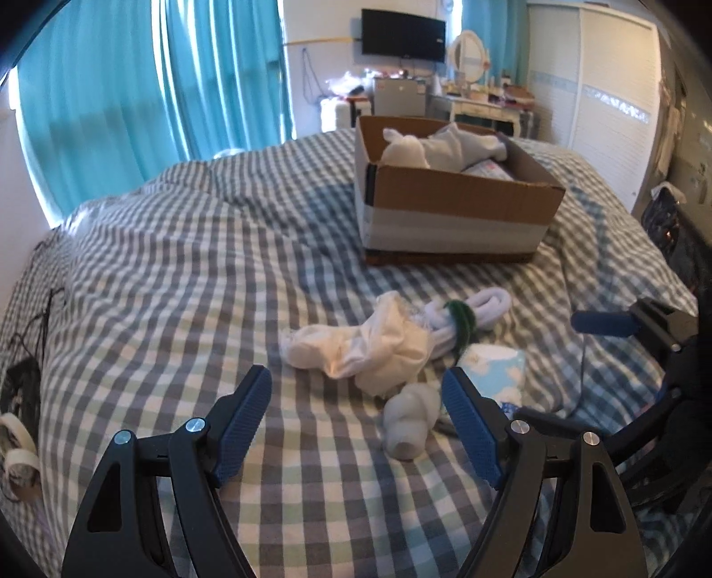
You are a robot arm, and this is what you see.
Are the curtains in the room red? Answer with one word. No
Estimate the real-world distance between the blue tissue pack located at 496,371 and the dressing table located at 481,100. around 237.3 cm
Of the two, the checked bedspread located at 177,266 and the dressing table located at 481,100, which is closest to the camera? the checked bedspread
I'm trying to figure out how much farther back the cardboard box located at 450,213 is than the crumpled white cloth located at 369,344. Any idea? around 6.8 cm
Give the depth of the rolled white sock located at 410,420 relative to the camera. around 14.0 cm
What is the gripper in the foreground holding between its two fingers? The gripper is not holding anything, as its fingers are open.
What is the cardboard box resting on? The cardboard box is resting on a bed with a checkered cover.
